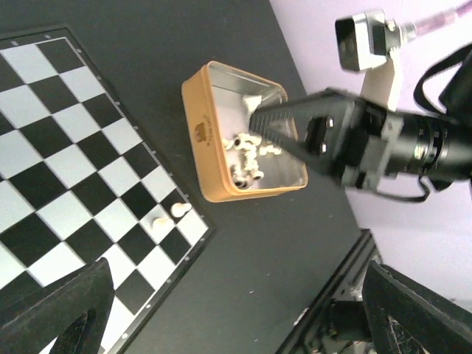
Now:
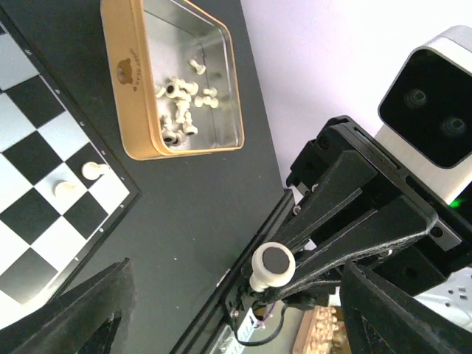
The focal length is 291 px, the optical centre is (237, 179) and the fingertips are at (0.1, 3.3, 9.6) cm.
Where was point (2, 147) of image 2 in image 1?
[119, 194]
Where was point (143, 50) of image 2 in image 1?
[213, 114]
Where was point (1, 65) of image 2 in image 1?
[120, 138]
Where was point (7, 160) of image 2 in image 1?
[122, 202]
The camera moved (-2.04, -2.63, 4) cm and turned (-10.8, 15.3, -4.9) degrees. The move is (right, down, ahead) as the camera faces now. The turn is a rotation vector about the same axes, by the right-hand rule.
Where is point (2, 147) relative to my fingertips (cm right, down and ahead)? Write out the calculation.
Same point in image 1: (119, 194)
Lens distortion: small
Corrected for the turn = (119, 194) rotated by (10.8, -15.3, 4.9) degrees = (14, 121)
Disparity in y = 121 − 147 = -26 px
Pixels from centre = 121 − 179 = -58 px
Depth = (focal length × move down − pixels from centre × move ahead) / disparity = (291 × (-2.63) − (-58) × 4) / (-26) = (-765.33 − (-232)) / (-26) = -533.33 / (-26) = 20.5 cm
Right of the camera ≈ -16.8 cm
Down from the camera ≈ -2.2 cm
From the fingertips = (right, down, depth) − fingertips = (-16.8, -2.2, 20.5) − (0.1, 3.3, 9.6) = (-16.9, -5.5, 10.9) cm
Between the fingers? no
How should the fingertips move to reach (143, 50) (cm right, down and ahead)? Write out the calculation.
Same point in image 1: (213, 114)
Lens distortion: small
Corrected for the turn = (213, 114) rotated by (10.8, -15.3, 4.9) degrees = (136, 41)
Disparity in y = 41 − 50 = -9 px, too small to triangulate
Estimated depth ≈ 28.1 cm
Right of the camera ≈ -9.2 cm
Down from the camera ≈ -12.6 cm
From the fingertips = (right, down, depth) − fingertips = (-9.2, -12.6, 28.1) − (0.1, 3.3, 9.6) = (-9.3, -15.9, 18.5) cm
Between the fingers? no
